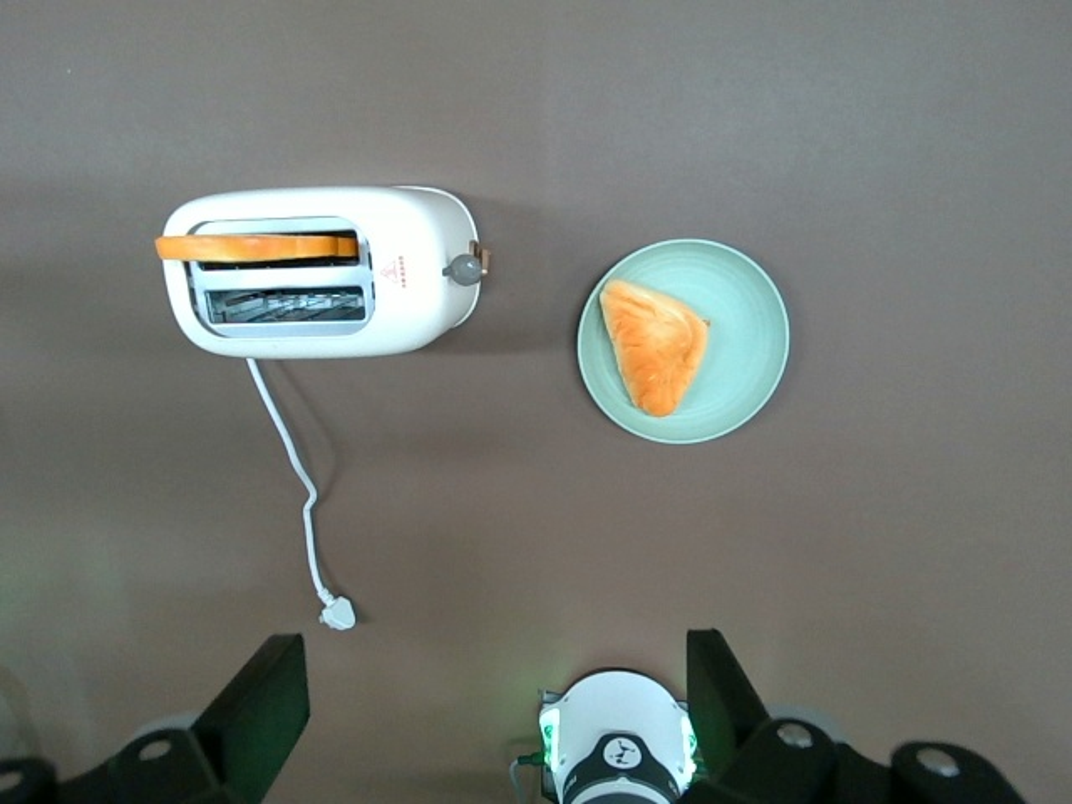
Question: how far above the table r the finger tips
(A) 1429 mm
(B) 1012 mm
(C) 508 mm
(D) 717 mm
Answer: (C) 508 mm

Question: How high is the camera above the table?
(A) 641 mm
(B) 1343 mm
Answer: (A) 641 mm

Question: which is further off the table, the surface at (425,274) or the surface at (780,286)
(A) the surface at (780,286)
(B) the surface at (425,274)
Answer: (B) the surface at (425,274)

